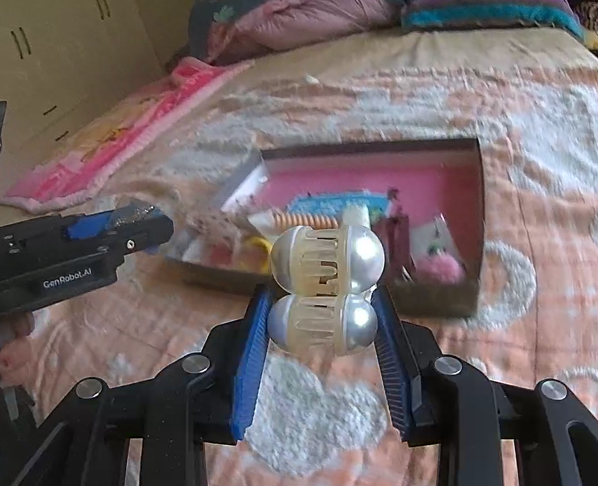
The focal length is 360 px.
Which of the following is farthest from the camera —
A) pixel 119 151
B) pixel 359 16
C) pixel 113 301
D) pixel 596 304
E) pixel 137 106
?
pixel 137 106

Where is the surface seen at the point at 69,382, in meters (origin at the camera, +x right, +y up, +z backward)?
(-0.253, -0.160, -0.319)

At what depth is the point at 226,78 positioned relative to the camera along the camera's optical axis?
1157 mm

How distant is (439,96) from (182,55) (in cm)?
140.0

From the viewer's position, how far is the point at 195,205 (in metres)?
0.50

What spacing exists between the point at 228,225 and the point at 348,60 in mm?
757

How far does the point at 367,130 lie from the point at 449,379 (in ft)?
1.65

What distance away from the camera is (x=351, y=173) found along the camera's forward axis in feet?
1.48

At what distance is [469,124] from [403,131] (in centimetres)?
10.2

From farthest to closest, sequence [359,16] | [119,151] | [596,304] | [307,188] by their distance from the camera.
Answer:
1. [359,16]
2. [119,151]
3. [307,188]
4. [596,304]

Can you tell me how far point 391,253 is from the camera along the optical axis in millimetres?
292

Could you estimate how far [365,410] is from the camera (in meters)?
0.23

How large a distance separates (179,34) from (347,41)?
1.95 m

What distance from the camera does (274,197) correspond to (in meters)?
0.46

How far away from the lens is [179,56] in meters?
1.53

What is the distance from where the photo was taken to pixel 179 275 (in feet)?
1.29

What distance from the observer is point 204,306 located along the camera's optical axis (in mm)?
346

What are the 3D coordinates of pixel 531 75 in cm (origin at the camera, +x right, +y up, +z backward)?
(44.6, 31.3, -53.5)

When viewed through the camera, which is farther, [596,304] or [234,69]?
[234,69]

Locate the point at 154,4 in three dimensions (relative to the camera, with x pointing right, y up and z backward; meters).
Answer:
(-1.225, 1.890, -2.298)

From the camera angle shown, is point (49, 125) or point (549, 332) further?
point (49, 125)

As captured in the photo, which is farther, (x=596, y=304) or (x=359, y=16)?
(x=359, y=16)

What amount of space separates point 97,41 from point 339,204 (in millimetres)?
2767
